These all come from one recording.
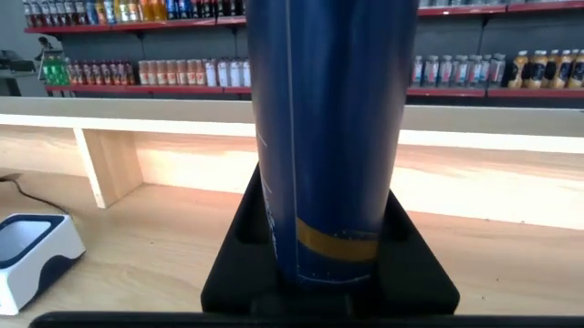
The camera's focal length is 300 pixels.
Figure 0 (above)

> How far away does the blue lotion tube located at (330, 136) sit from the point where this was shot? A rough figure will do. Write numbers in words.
two inches
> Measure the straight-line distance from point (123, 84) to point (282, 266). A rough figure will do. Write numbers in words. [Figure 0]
ninety-three inches
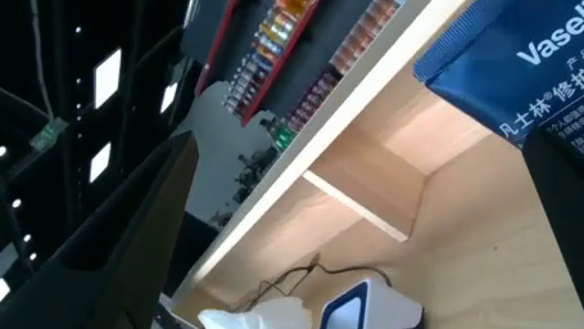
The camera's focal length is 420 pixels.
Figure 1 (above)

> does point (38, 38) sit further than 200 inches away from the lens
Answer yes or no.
no
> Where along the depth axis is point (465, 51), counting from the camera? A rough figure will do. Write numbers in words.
four inches
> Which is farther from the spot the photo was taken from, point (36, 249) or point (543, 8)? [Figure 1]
point (36, 249)
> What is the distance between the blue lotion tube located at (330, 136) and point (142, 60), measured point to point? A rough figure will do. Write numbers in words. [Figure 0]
ninety-nine inches
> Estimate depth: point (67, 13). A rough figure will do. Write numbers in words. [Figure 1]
one hundred fifty-five inches
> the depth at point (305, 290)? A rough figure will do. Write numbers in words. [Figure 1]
thirty inches
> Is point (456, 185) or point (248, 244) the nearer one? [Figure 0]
point (248, 244)
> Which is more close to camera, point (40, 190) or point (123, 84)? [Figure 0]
point (40, 190)
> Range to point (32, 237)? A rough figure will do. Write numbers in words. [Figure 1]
two hundred five inches
